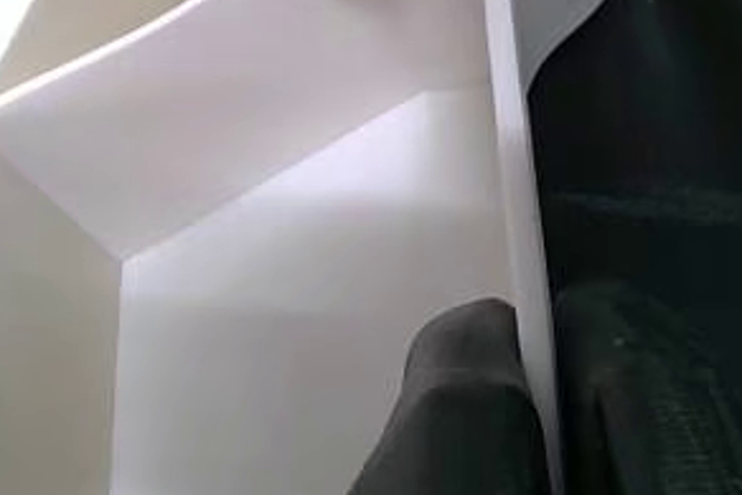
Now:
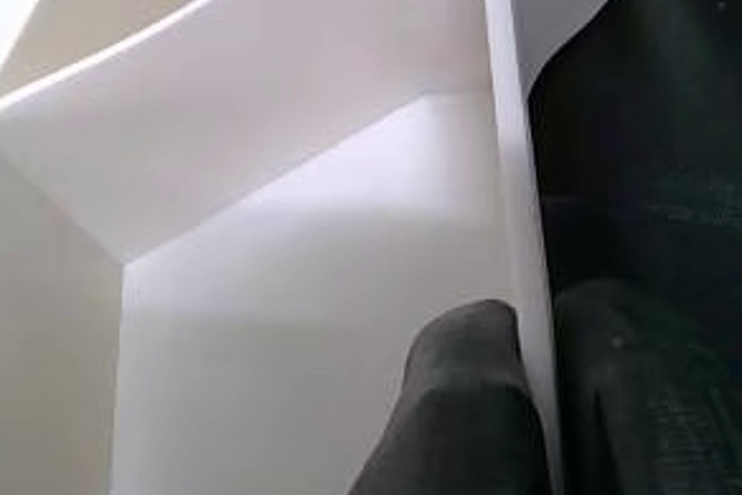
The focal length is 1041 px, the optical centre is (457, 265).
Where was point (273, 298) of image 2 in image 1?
[270, 300]
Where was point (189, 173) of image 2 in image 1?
[185, 175]
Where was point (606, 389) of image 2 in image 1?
on the gripper
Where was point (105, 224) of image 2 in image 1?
[101, 226]
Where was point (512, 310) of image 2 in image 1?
on the gripper
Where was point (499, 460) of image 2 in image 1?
on the gripper
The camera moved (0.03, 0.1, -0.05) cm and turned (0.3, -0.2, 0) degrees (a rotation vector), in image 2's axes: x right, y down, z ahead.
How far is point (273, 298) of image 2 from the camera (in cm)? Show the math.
Same point in image 1: (270, 300)
Lens distortion: small
Without the rotation = (270, 300) rotated by (-0.3, 0.2, 0) degrees = (274, 305)
Shift in y = 305 − 298 = 7 px, too small to triangulate
Depth by eye ≈ 14.1 cm
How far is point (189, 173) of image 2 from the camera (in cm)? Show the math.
Same point in image 1: (185, 175)
Lens distortion: small
Without the rotation = (185, 175) rotated by (-0.3, 0.2, 0) degrees = (189, 181)
Shift in y = 181 − 173 = 8 px, too small to triangulate
Depth by eye ≈ 14.2 cm
